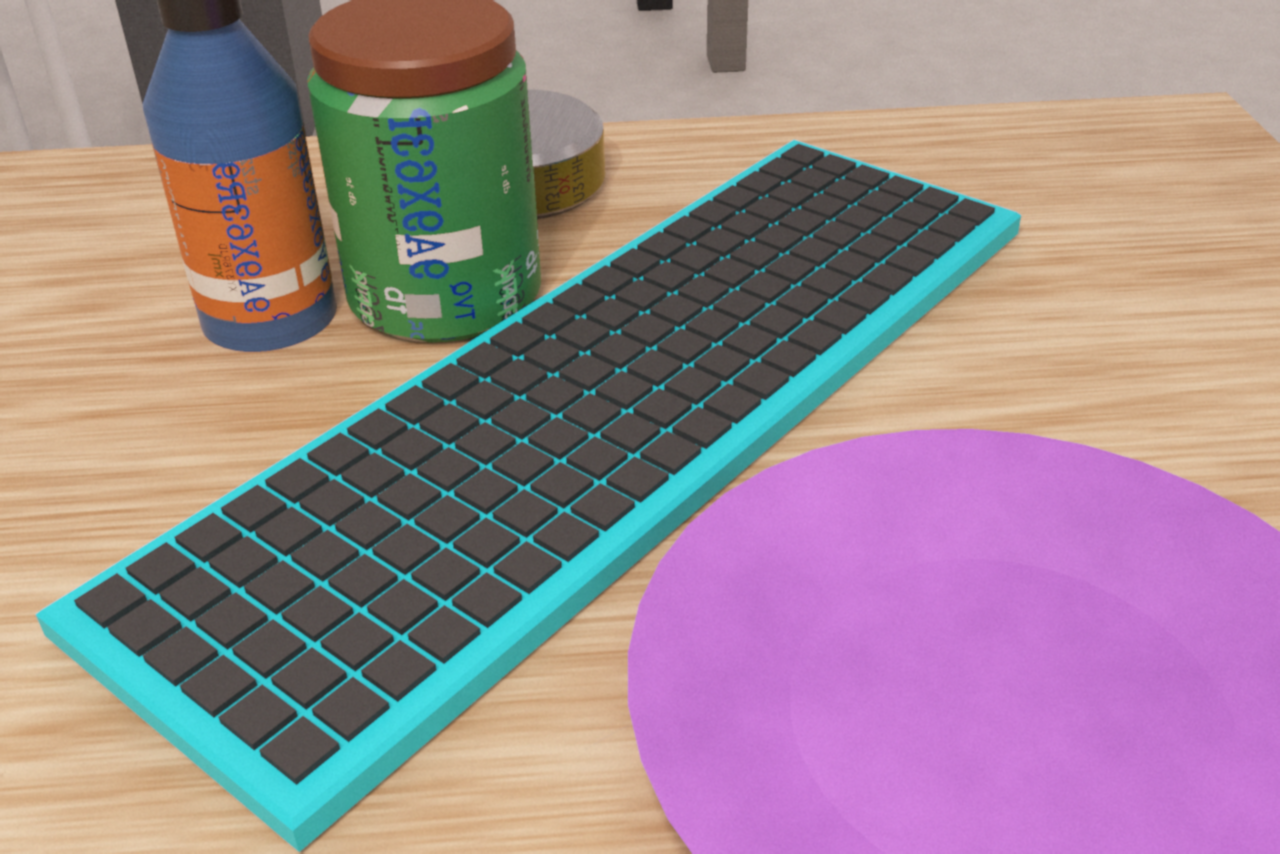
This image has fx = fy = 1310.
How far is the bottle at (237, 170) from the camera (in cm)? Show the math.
Actual span ≈ 5.7 cm
Edges: (163, 185), (309, 157)
Span in the image = √((309 - 163)² + (185 - 157)²) = 149 px
Depth = focal length · actual span / span in the image = 1310 · 5.7 / 149 = 50.1 cm
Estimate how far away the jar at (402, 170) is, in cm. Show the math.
Actual span ≈ 8.4 cm
Edges: (324, 176), (532, 161)
Span in the image = √((532 - 324)² + (176 - 161)²) = 209 px
Depth = focal length · actual span / span in the image = 1310 · 8.4 / 209 = 52.7 cm
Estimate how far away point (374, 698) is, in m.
0.387
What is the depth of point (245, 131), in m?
0.502
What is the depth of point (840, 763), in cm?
38.2
